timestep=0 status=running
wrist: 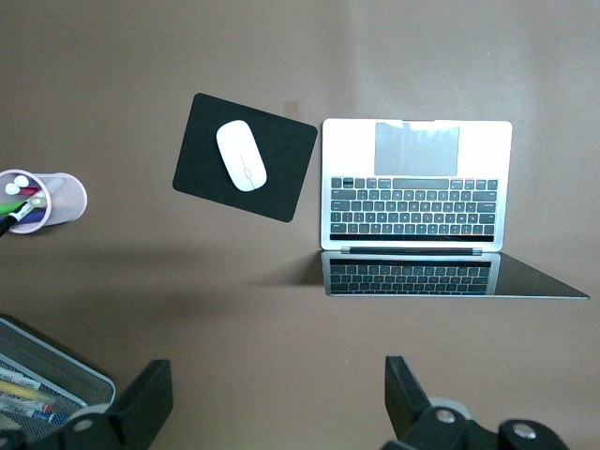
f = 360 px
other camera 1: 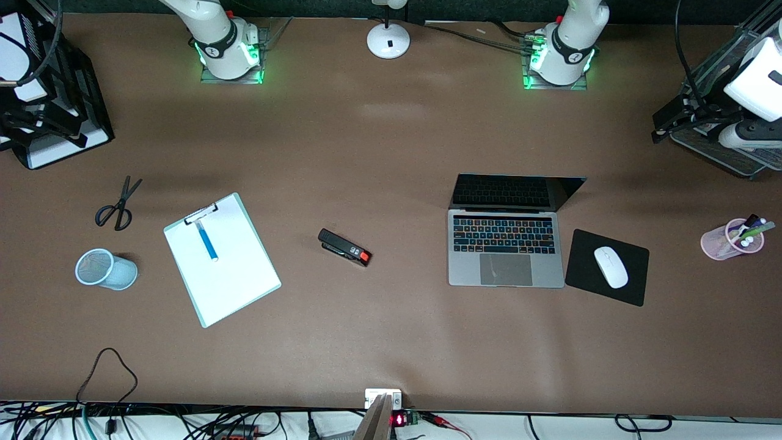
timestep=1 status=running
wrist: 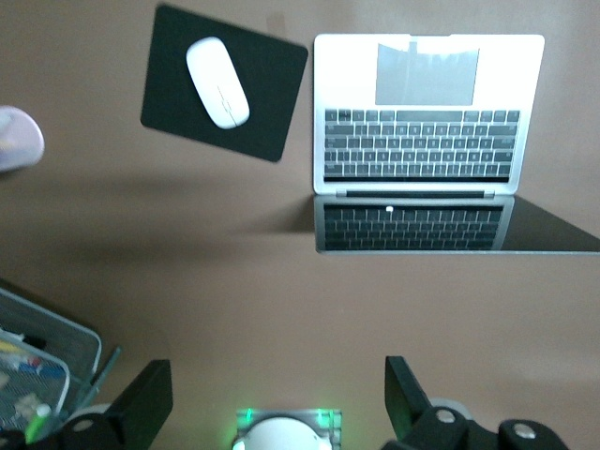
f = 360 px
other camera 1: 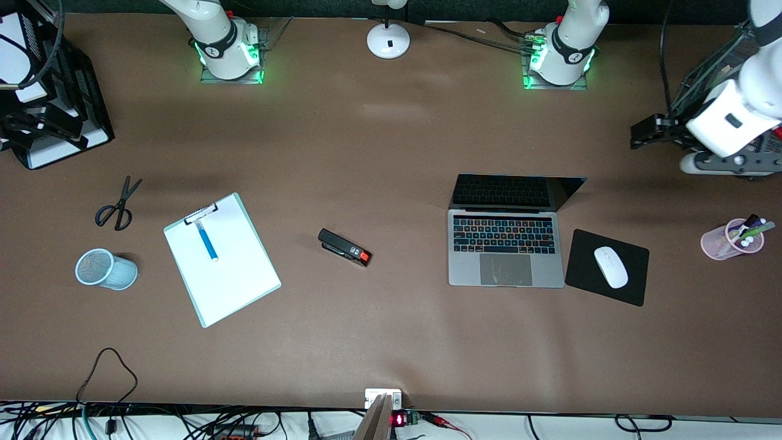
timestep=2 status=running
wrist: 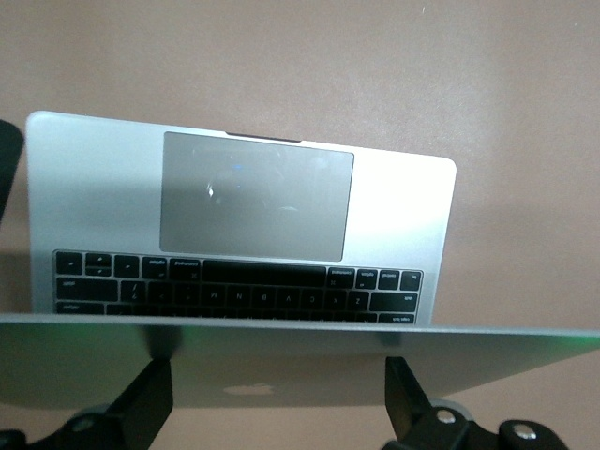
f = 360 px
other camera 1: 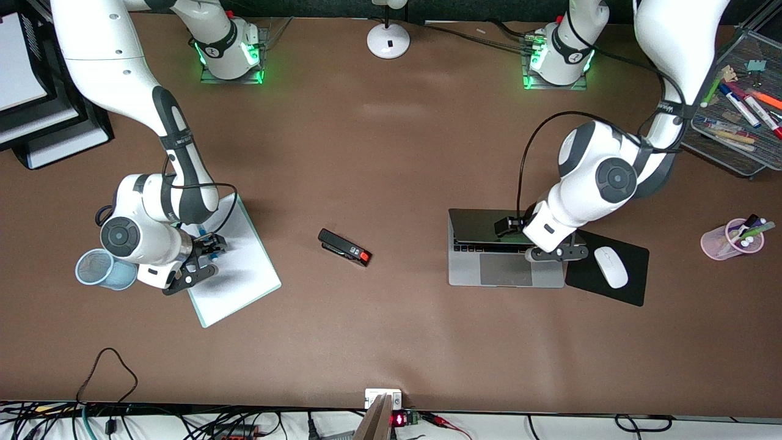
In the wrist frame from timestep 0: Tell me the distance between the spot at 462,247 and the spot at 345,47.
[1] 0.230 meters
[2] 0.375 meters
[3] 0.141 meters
2

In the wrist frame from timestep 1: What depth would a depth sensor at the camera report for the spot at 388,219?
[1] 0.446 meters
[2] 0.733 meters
1

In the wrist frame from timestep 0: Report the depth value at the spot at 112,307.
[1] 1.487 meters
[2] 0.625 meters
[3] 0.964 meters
2

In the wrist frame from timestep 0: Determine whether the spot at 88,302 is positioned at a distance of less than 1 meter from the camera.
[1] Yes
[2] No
1

